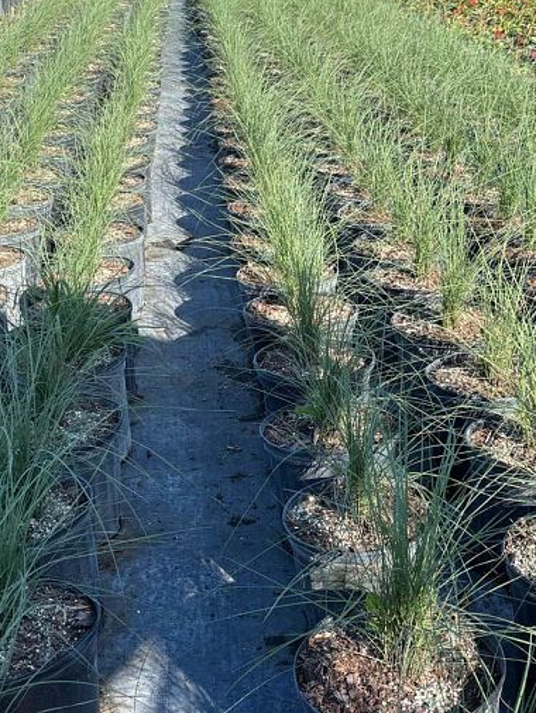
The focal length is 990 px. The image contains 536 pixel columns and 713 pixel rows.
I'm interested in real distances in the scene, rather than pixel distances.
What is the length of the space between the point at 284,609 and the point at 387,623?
0.76 metres

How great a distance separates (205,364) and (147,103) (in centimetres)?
339

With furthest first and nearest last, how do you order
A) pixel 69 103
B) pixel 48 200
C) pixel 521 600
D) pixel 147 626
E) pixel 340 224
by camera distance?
pixel 69 103 → pixel 48 200 → pixel 340 224 → pixel 147 626 → pixel 521 600

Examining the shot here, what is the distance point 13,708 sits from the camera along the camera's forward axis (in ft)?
6.04

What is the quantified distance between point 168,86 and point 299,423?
6.35m

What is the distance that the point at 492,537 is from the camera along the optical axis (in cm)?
245

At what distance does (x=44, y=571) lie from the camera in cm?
224

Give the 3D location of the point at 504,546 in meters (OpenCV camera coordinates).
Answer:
(0.52, 0.42, 2.16)

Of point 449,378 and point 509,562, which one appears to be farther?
point 449,378

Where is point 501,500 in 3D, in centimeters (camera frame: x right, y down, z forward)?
(56, 35, 233)

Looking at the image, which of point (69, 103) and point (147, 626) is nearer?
point (147, 626)

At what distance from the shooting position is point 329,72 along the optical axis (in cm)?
565

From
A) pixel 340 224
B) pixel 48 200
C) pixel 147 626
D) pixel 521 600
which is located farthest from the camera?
pixel 48 200

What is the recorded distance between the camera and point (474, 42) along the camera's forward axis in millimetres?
6526

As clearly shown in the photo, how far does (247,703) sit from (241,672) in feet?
0.31

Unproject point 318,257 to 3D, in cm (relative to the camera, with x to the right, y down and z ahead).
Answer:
(16, -31, 312)

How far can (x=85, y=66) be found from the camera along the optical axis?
737 cm

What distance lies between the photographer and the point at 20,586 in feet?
5.98

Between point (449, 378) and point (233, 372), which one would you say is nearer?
point (449, 378)

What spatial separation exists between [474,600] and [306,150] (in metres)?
2.93

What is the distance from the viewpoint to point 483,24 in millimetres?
8548

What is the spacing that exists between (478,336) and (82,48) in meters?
4.80

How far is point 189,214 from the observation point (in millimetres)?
5437
